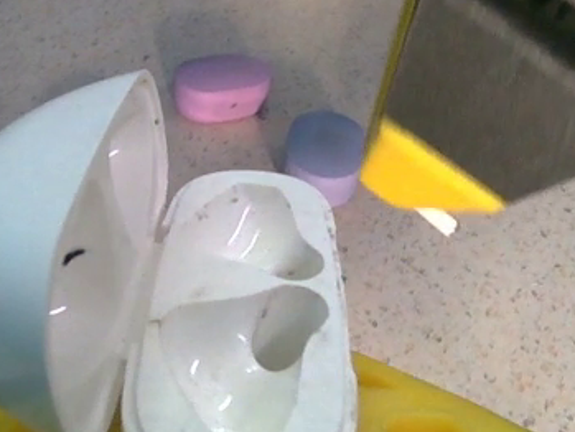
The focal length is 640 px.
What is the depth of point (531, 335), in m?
0.274
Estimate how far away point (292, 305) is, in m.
0.064
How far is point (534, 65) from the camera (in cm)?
12.0
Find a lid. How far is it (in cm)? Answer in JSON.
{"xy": [48, 220], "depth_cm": 5.1}
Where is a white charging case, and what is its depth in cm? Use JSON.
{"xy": [193, 315], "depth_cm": 6.2}
